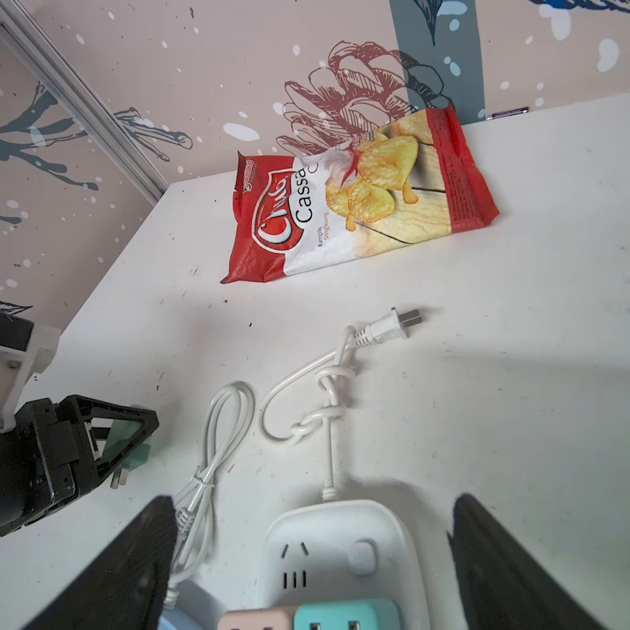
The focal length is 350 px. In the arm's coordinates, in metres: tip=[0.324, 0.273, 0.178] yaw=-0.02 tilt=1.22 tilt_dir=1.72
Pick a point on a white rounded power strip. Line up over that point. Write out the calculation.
White rounded power strip: pixel (335, 545)
Going straight down, the gripper lands at: (421, 572)
Offset right in the image ≈ -0.047 m
Offset up in the image ≈ 0.015 m
Image right, in the arm's axes = (cos(yaw), sin(yaw)) = (cos(-0.02), sin(-0.02)) = (1.000, -0.020)
Image up, in the arm's axes = (-sin(yaw), cos(yaw)) = (0.020, 1.000)
Move = offset right * image right + offset up * image up = -0.047 * (1.000, -0.020) + 0.015 * (0.020, 1.000) = (-0.047, 0.016) m
New position = tip + move = (0.324, 0.273) + (-0.047, 0.016) = (0.277, 0.289) m
Distance to move = sqrt((-0.047)^2 + 0.016^2) = 0.050 m
Lined up to begin with (within 0.02 m)? 0.050 >= 0.02, so no
